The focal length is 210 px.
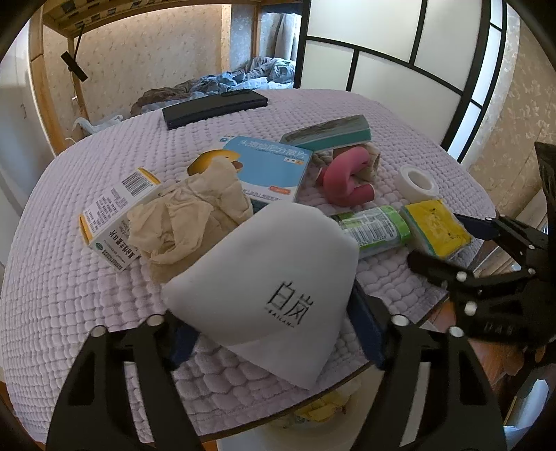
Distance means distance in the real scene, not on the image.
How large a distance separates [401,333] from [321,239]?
0.160 ft

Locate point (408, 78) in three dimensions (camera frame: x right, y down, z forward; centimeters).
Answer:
(45.7, -51.0, 49.5)

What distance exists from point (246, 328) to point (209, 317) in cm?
1.4

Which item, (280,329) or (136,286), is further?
(136,286)

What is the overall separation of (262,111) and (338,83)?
61.7 cm

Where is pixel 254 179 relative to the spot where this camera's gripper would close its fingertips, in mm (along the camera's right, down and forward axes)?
(-14, -65, 8)

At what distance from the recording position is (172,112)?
0.24m

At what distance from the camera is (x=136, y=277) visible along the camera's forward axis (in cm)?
11.1

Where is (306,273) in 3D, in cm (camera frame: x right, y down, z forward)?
(1.2, 1.8, 7.9)

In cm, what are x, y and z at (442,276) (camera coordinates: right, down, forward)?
(10.0, 3.0, 9.6)

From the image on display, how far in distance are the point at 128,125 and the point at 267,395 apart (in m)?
0.38

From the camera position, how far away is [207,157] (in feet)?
0.50

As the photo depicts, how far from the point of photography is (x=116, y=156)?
0.19 meters

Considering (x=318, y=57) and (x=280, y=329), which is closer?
(x=280, y=329)

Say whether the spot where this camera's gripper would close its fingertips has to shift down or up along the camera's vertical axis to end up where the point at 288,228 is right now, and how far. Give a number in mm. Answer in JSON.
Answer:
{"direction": "up", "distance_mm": 34}

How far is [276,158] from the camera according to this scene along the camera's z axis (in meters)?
0.15

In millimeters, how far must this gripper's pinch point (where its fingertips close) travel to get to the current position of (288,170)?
75

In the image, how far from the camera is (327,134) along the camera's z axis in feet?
0.53

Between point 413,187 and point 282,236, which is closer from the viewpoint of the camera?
point 282,236

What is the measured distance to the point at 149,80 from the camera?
1.49 m

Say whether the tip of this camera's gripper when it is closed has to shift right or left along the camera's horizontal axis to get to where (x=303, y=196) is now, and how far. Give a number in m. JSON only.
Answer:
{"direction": "right", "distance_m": 0.022}

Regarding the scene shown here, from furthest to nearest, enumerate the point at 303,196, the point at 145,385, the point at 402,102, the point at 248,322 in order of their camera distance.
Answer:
the point at 402,102 → the point at 303,196 → the point at 248,322 → the point at 145,385

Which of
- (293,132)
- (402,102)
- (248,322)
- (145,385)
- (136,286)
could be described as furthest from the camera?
(402,102)

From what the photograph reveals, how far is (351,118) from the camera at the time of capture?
0.17 meters

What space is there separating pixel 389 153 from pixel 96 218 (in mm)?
295

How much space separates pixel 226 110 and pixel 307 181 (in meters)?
0.17

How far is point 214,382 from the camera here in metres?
0.08
